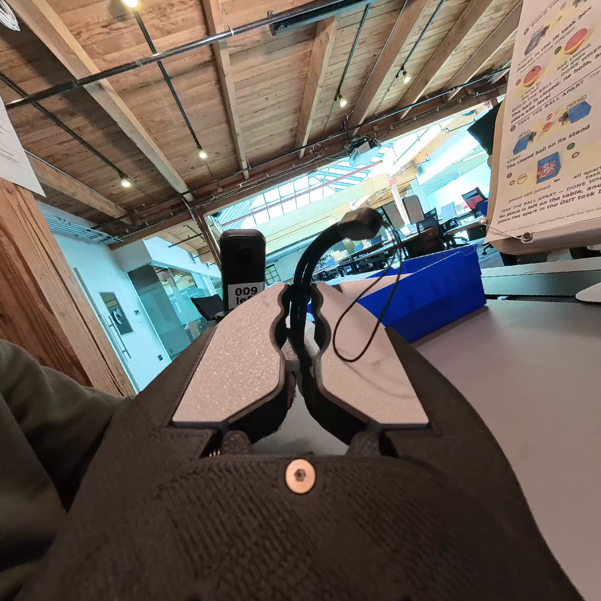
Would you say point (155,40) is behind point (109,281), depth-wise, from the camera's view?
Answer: no
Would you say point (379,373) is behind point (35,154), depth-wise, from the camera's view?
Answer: no
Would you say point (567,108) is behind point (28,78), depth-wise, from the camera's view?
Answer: no
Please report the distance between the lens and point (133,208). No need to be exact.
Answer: 5.0 m
